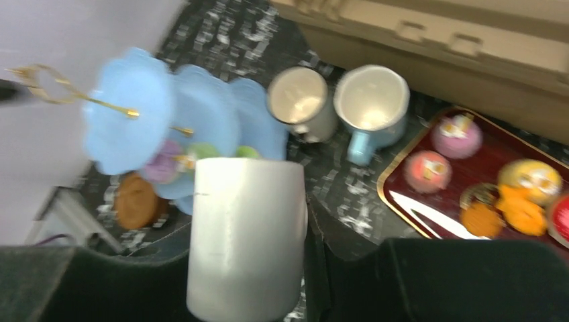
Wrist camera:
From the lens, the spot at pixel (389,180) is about 42.0 centimetres away.
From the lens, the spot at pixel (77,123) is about 67.2 centimetres away.
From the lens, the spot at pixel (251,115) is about 53.9 centimetres away.
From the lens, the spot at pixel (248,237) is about 7.8 centimetres away.
